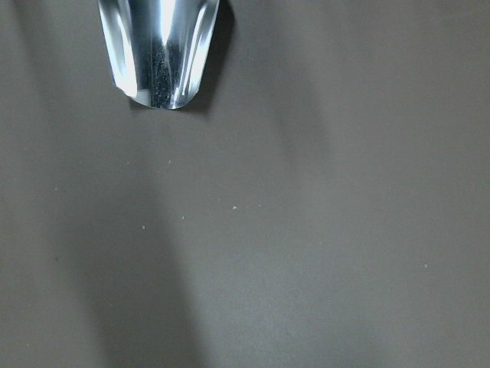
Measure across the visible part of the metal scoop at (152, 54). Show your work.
True size ≈ 7.7 cm
Opposite edges: (109, 54), (207, 54)
Apparent size = 207 - 109 = 98 px
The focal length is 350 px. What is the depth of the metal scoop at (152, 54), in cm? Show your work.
Distance = focal length · true size / apparent size = 350 · 7.7 / 98 = 27.5 cm
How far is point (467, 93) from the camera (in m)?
0.314
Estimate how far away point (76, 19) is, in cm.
30.3
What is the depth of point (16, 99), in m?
0.305
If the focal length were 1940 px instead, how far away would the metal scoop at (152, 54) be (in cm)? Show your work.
Distance = focal length · true size / apparent size = 1940 · 7.7 / 98 = 152.4 cm
